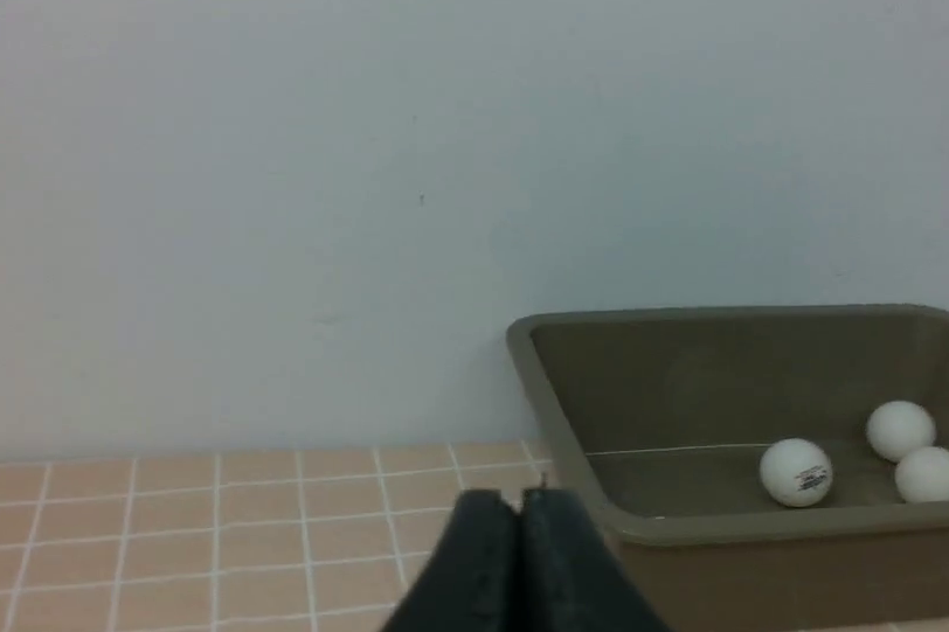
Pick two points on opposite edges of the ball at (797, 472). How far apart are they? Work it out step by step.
True size ≈ 4.0 cm
Edges: (760, 472), (832, 472)
Size in pixels = 832 − 760 = 72 px
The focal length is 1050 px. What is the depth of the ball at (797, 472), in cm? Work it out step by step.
Distance from the camera = focal length × true size / size in pixels = 1050 × 4.0 / 72 = 58.3 cm
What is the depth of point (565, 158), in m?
0.620
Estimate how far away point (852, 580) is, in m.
0.504
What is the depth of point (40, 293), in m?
0.605
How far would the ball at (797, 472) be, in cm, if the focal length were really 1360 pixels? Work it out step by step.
Distance from the camera = focal length × true size / size in pixels = 1360 × 4.0 / 72 = 75.6 cm
